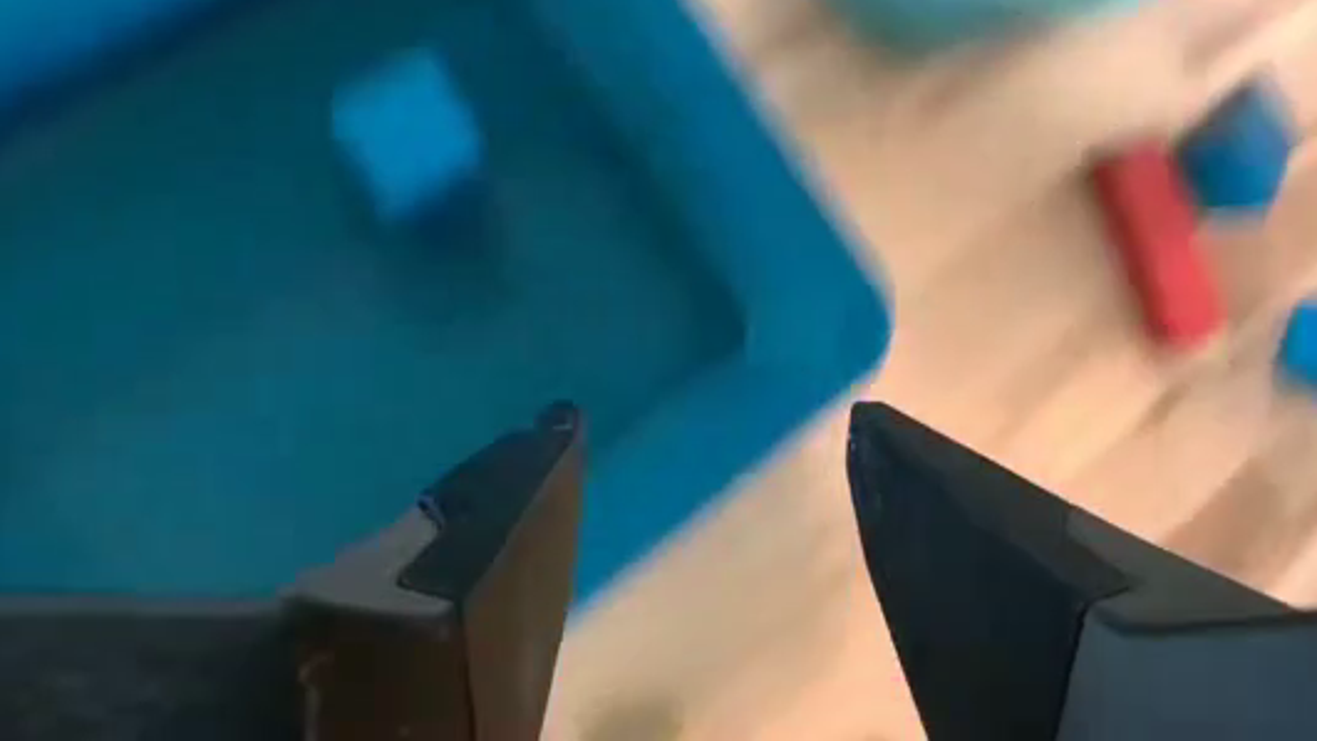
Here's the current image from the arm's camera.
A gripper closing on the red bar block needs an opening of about three centimetres.
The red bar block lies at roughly twenty-eight centimetres from the camera.
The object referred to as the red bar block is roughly seven centimetres long.
